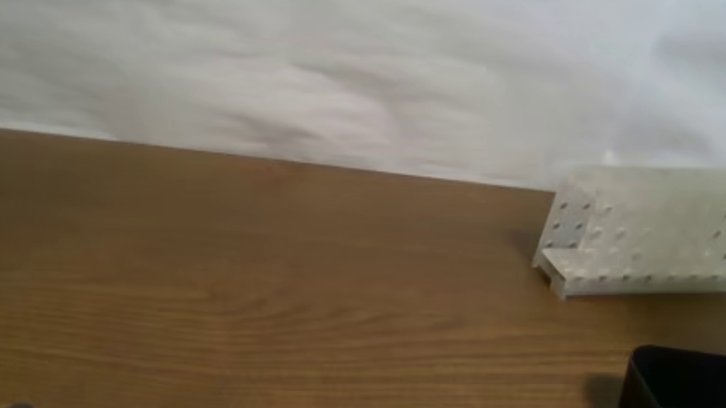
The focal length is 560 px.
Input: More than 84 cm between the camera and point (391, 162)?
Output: no
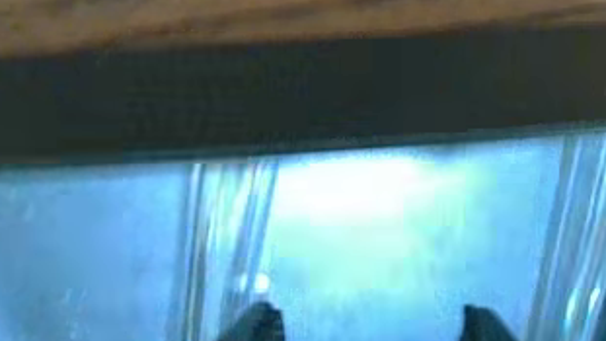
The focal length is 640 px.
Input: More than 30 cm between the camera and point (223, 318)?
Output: no
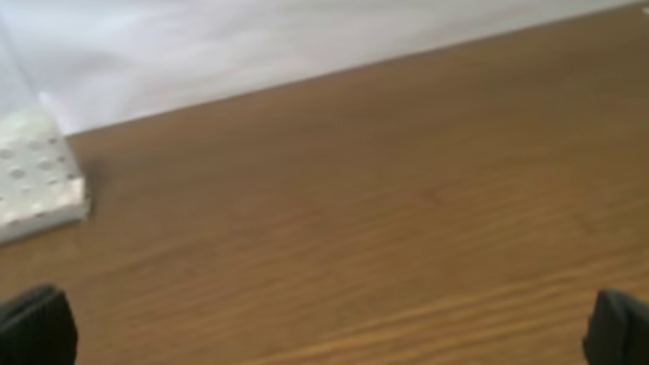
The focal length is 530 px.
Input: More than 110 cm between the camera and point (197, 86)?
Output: no
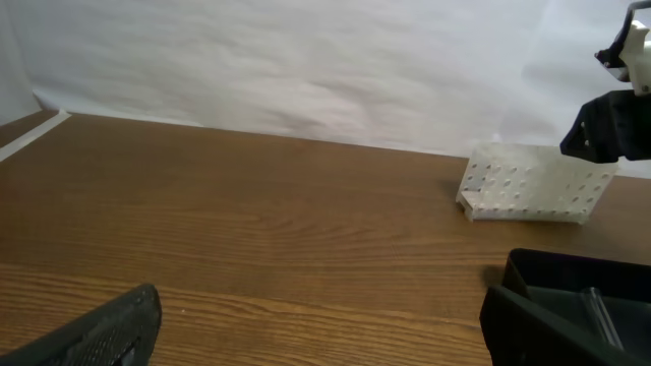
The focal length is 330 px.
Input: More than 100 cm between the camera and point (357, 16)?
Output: no
